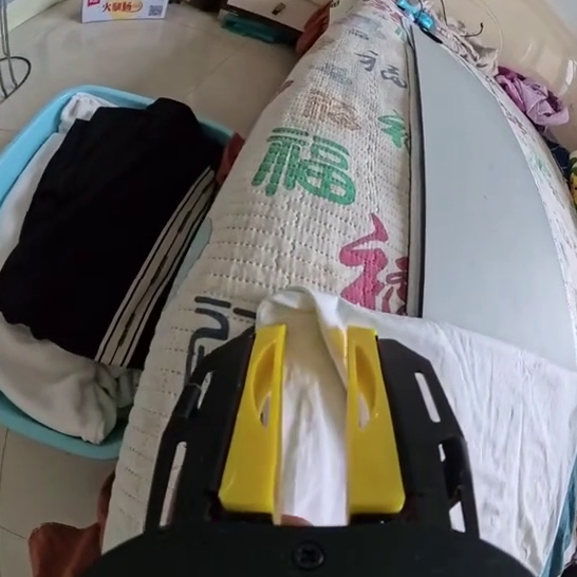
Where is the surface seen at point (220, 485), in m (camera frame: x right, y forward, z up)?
(-0.017, 0.060, -0.046)

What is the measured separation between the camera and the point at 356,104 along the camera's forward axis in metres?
0.376

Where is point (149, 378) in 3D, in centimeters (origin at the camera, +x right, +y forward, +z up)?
(-9.8, 18.9, -6.0)

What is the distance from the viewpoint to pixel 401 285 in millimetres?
261

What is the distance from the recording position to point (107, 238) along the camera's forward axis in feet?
1.193

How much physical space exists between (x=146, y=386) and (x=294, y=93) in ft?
1.245

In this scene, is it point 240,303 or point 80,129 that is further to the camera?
point 80,129

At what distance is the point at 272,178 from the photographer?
25.9 centimetres

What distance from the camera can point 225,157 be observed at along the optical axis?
47.1 cm

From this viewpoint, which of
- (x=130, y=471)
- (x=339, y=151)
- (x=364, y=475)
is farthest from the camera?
(x=339, y=151)

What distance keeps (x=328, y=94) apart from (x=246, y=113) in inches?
30.27

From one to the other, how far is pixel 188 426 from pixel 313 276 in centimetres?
16.1

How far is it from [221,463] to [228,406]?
0.018m

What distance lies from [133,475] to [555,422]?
1.565 feet

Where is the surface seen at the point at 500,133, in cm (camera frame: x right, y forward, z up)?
(59.1, 65.9, 46.8)

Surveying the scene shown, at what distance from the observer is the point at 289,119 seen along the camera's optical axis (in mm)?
313

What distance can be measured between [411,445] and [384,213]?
26.2cm

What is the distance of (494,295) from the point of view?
0.311 m

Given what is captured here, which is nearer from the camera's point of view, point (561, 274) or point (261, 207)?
point (261, 207)

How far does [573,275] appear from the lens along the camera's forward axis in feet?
1.895

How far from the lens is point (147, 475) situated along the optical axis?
0.155 m

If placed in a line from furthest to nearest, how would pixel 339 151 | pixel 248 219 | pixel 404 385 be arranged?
pixel 339 151, pixel 248 219, pixel 404 385

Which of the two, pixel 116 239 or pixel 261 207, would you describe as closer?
pixel 261 207
